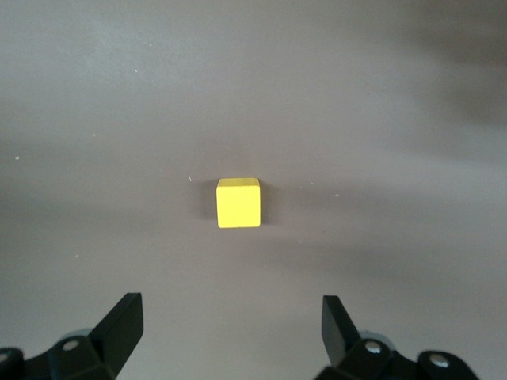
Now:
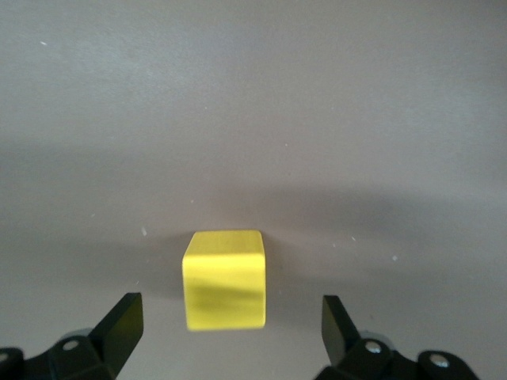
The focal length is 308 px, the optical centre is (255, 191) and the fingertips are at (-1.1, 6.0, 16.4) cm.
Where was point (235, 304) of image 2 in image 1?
[244, 212]
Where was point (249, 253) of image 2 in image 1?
[251, 185]
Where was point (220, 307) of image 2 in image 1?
[236, 213]
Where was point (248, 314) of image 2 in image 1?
[251, 217]
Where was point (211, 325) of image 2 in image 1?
[231, 224]
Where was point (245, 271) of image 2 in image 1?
[249, 194]
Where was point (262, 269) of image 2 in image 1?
[258, 194]
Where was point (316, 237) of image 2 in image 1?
[290, 182]
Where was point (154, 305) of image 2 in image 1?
[196, 224]
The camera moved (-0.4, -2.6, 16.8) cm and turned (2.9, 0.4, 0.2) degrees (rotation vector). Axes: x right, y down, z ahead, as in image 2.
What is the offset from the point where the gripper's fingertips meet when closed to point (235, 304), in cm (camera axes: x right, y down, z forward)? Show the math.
In image 1: (244, 212)
Lens distortion: small
With the camera's turn undone = (244, 212) rotated by (-2.9, -0.4, -0.2) degrees = (242, 228)
Parallax in y = 228 - 304 = -76 px
Pixels from centre = 228 - 191 = 37 px
Depth = (focal length * move down - pixels from centre * move ahead) / parallax = (308 * (-2.6) - 37 * 16.8) / (-76) = (-800.8 - 621.6) / (-76) = -1422.4 / (-76) = 18.7 cm
Right of the camera = (x - centre x) * depth / focal length = (235 - 255) * 18.7 / 308 = -1.2 cm
Down from the camera = (y - centre y) * depth / focal length = (304 - 191) * 18.7 / 308 = 6.9 cm
From the fingertips = (right, down, depth) - fingertips = (-1.2, 6.9, 18.7) - (-1.1, 6.0, 16.4) = (-0.1, 0.9, 2.3) cm
Is that point where the fingertips would close? no
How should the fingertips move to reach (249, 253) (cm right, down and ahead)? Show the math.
In image 1: (251, 185)
Lens distortion: small
With the camera's turn undone = (251, 185) rotated by (-2.9, -0.4, -0.2) degrees = (249, 201)
Parallax in y = 201 - 253 = -52 px
Pixels from centre = 201 - 191 = 10 px
Depth = (focal length * move down - pixels from centre * move ahead) / parallax = (308 * (-2.6) - 10 * 16.8) / (-52) = (-800.8 - 168) / (-52) = -968.8 / (-52) = 18.6 cm
Right of the camera = (x - centre x) * depth / focal length = (249 - 255) * 18.6 / 308 = -0.4 cm
Down from the camera = (y - centre y) * depth / focal length = (253 - 191) * 18.6 / 308 = 3.7 cm
From the fingertips = (right, down, depth) - fingertips = (-0.4, 3.7, 18.6) - (-1.1, 6.0, 16.4) = (0.7, -2.3, 2.2) cm
Is that point where the fingertips would close? no
